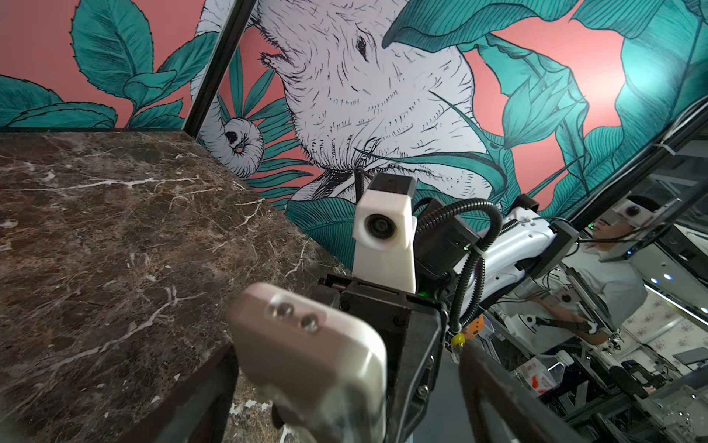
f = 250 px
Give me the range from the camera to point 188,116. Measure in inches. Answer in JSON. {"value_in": 29.8}
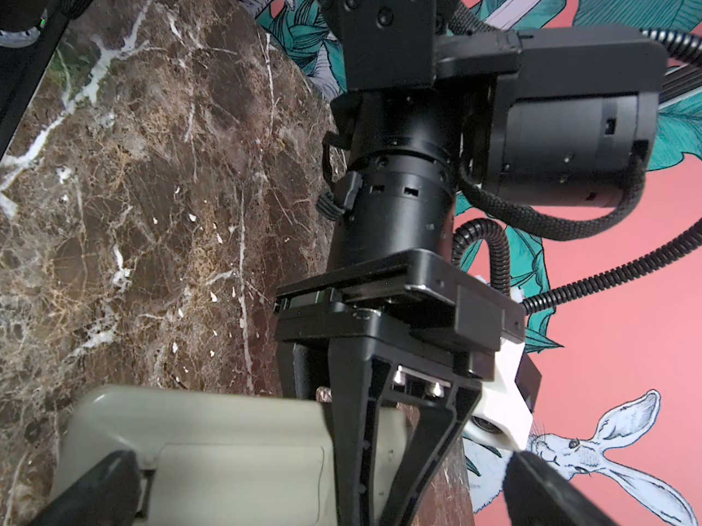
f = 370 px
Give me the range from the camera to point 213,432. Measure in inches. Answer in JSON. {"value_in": 4.2}
